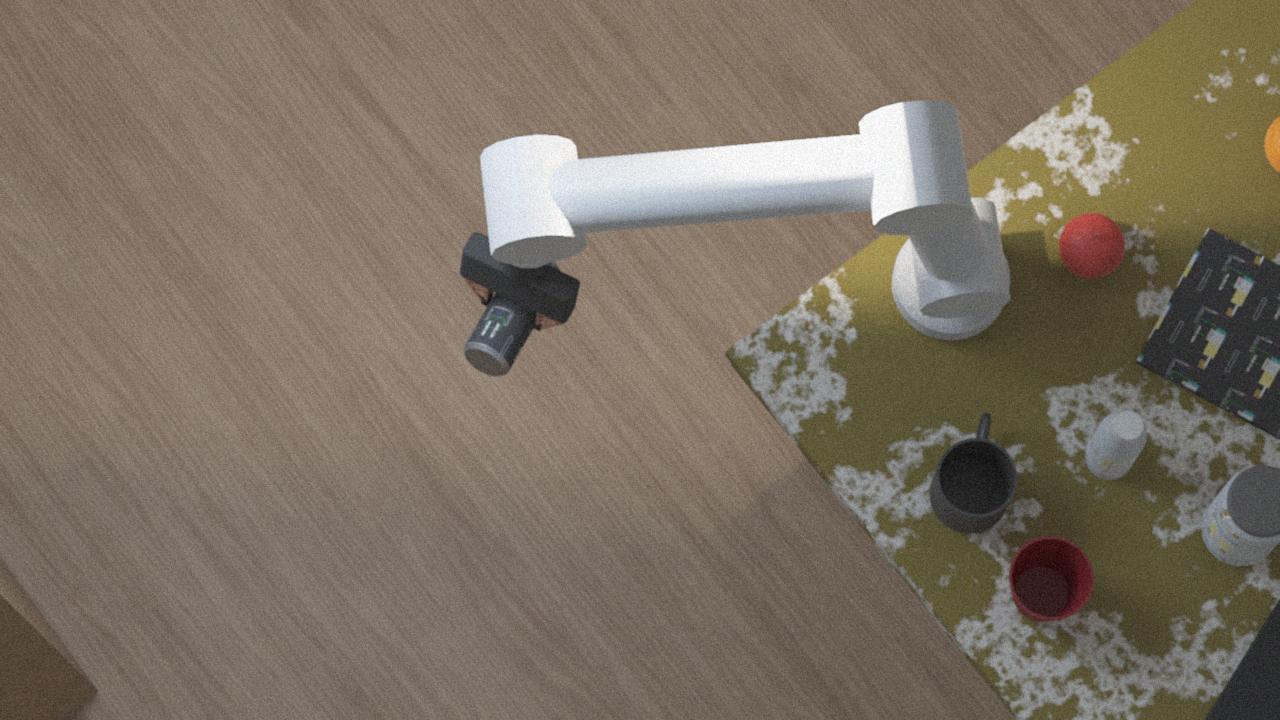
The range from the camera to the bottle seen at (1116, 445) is 3.28 m.
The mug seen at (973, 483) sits 3.39 m from the camera.
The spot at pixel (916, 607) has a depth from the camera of 4.03 m.
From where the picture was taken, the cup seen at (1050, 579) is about 3.36 m away.
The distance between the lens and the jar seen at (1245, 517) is 3.23 m.
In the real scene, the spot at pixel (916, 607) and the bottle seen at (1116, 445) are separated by 0.79 m, point to point.
